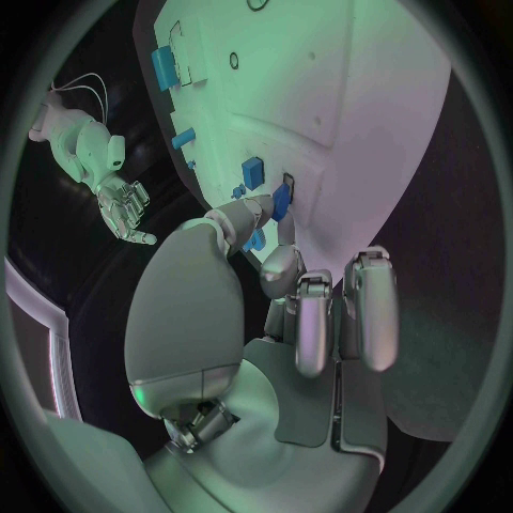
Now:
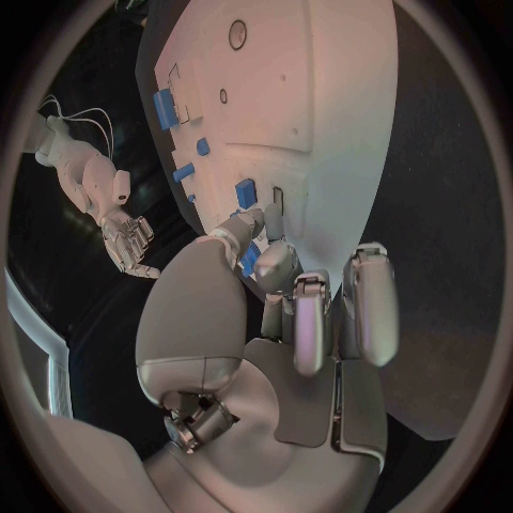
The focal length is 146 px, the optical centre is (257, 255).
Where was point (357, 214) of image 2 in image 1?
[370, 221]
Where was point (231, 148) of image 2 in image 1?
[238, 119]
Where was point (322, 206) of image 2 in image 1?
[334, 204]
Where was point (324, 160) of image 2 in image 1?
[345, 159]
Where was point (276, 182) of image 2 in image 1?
[288, 168]
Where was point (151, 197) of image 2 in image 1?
[148, 157]
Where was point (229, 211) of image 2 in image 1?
[232, 184]
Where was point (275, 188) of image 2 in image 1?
[286, 174]
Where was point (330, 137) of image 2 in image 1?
[357, 137]
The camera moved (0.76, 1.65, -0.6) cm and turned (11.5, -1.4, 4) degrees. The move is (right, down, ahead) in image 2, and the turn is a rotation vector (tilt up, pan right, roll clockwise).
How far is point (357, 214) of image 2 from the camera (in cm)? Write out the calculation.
In image 1: (370, 221)
Lens distortion: too large to triangulate
Estimated depth ≈ 9.0 cm
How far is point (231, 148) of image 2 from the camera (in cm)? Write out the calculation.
In image 1: (238, 119)
Lens distortion: too large to triangulate
Estimated depth ≈ 14.8 cm
